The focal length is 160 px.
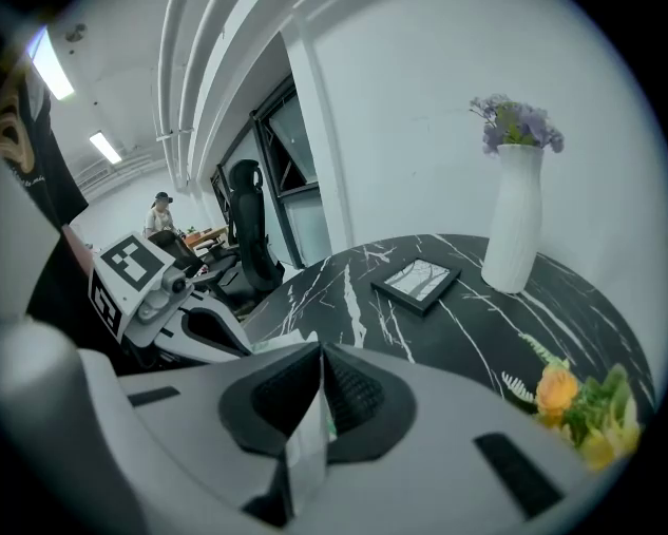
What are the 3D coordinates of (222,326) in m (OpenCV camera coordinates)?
(-0.131, 0.070, 0.157)

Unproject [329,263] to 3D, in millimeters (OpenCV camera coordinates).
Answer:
(-12, -12, 433)

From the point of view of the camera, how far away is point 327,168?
609mm

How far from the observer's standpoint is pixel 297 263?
1785 millimetres

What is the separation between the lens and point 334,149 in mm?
564

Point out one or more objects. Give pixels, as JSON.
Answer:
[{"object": "white vase", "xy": [514, 213]}]

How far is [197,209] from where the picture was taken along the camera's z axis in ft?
9.196

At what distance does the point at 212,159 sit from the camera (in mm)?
1766

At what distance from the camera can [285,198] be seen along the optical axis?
4.552 feet

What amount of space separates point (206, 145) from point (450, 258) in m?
2.504

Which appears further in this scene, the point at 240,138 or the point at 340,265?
the point at 240,138

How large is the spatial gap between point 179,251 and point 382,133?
6.373 ft

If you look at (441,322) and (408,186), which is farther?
(408,186)

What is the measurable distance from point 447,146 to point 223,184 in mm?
3164

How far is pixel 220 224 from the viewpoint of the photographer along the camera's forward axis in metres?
3.214

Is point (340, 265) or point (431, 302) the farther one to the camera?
point (340, 265)

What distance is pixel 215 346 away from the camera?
13.2 cm

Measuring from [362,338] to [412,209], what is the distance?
48.9 cm
